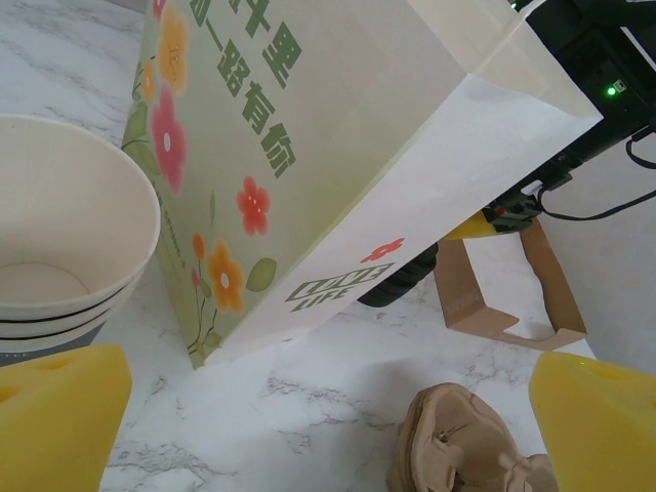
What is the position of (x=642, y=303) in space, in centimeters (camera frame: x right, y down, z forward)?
(50.1, 9.5, 63.0)

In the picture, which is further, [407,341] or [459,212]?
[407,341]

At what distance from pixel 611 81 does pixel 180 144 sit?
265 millimetres

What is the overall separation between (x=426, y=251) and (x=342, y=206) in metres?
0.248

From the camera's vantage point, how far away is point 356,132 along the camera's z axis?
13.7 cm

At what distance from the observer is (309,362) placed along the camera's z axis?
34.2 centimetres

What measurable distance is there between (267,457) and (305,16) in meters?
0.274

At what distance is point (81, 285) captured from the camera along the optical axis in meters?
0.239

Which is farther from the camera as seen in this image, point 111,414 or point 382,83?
point 382,83

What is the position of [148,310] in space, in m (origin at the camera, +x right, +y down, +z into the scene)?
(-0.131, 0.048, 0.293)

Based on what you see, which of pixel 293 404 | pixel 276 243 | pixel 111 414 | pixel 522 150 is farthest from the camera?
pixel 293 404

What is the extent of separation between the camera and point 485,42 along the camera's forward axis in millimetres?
131

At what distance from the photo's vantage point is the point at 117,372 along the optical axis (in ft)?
0.298

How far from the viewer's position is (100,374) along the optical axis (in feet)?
0.278

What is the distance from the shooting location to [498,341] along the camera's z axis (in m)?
0.503

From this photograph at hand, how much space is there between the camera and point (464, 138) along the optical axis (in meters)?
0.134

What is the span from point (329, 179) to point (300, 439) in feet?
0.758

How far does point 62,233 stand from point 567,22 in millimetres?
327

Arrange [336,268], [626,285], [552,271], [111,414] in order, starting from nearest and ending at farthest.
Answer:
[111,414], [336,268], [552,271], [626,285]

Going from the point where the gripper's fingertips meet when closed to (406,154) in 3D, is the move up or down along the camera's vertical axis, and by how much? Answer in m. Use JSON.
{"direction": "up", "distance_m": 0.058}

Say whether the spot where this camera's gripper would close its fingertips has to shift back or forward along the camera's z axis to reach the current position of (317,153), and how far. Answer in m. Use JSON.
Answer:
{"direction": "forward", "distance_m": 0.058}

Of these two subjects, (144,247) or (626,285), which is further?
(626,285)

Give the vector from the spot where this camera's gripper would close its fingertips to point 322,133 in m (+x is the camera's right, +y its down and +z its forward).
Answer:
(-0.003, -0.071, 0.054)

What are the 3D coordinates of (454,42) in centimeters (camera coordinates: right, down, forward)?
(3.6, -5.7, 11.3)

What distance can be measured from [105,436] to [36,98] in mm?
355

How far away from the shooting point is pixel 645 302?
0.627 metres

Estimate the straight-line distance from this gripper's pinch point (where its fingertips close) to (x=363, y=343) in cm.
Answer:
29.9
